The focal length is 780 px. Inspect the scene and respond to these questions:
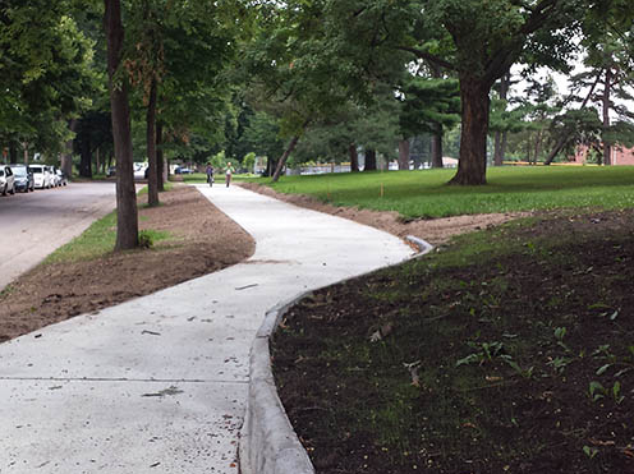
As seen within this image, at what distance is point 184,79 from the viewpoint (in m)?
20.8

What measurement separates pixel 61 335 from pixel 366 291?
2.93m

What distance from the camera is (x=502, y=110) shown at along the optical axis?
51.3 metres

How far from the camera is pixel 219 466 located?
4173mm

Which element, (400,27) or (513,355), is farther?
(400,27)

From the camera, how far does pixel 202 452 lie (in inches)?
171

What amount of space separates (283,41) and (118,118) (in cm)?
1334

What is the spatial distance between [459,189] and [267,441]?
20366 millimetres

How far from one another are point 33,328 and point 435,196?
1539cm

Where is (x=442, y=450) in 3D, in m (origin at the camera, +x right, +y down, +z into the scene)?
(0.55, 0.94, 3.58)

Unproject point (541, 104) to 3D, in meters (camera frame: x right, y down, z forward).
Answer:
(14.41, -8.66, 52.35)

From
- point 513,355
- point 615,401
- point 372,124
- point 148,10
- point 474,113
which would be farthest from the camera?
point 372,124

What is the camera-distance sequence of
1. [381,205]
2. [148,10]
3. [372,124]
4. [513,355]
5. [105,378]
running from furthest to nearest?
1. [372,124]
2. [381,205]
3. [148,10]
4. [105,378]
5. [513,355]

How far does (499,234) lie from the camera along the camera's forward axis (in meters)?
11.0

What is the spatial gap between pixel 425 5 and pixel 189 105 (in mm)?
9620

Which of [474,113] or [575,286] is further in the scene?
[474,113]

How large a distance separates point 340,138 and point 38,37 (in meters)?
37.0

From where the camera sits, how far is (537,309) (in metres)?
5.52

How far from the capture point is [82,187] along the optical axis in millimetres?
53766

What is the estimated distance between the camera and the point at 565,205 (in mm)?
15659

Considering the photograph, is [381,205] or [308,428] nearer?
[308,428]

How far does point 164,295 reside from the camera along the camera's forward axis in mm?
8963

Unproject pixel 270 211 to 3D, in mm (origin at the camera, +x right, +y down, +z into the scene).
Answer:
(-1432, -780, 23683)
